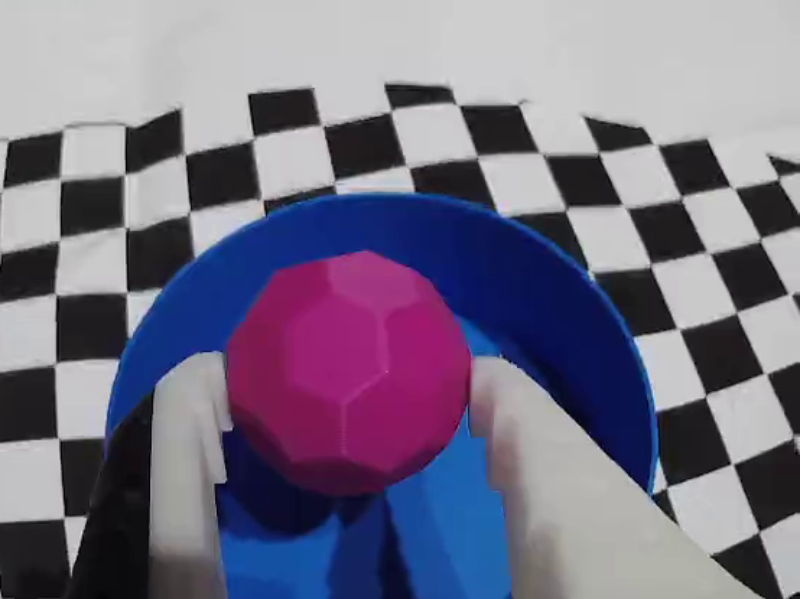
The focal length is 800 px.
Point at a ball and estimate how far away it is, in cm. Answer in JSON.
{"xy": [348, 368], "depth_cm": 10.7}
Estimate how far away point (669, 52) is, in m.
0.26
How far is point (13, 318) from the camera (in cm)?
18.9
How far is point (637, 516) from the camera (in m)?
0.08
